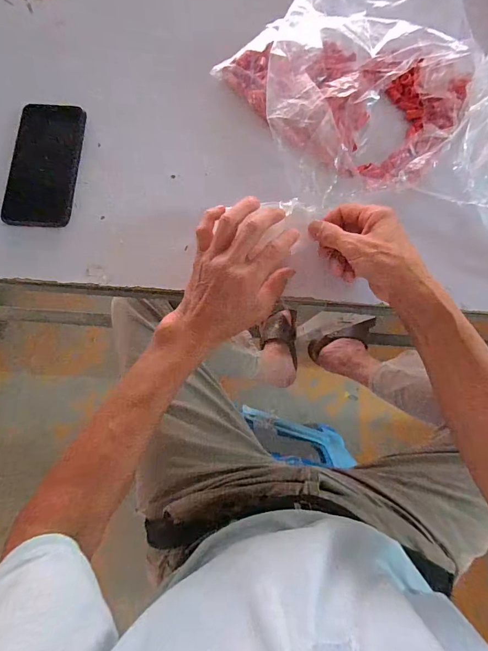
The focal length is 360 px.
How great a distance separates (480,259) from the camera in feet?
1.346

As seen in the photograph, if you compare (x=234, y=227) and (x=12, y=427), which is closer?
(x=234, y=227)

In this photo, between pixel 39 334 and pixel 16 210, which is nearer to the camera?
pixel 16 210

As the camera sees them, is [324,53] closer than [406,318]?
No

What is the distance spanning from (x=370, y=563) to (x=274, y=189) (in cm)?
40.6

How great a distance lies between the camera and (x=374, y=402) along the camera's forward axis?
43.73 inches

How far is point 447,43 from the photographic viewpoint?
36.0cm

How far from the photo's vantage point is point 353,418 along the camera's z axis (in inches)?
45.15

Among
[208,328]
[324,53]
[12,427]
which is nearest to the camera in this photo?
[208,328]

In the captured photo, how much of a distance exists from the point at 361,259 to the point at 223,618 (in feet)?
1.026

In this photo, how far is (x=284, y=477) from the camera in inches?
19.01

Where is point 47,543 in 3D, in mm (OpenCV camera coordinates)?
(-158, 172, 317)

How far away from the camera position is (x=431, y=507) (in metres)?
0.515

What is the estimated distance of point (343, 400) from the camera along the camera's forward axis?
116.3 cm

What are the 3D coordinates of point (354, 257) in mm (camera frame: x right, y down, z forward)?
(111, -70, 352)

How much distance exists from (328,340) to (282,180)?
1.999 feet

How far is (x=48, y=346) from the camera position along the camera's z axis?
124.9 centimetres

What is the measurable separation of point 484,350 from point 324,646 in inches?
9.85

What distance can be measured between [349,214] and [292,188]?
86mm

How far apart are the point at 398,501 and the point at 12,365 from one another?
1.209 m

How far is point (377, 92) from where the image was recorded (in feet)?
1.383

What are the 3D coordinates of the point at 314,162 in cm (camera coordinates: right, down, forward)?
(8.5, -19.9, 41.5)

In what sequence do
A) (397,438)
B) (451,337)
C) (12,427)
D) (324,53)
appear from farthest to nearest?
(12,427) > (397,438) > (324,53) > (451,337)
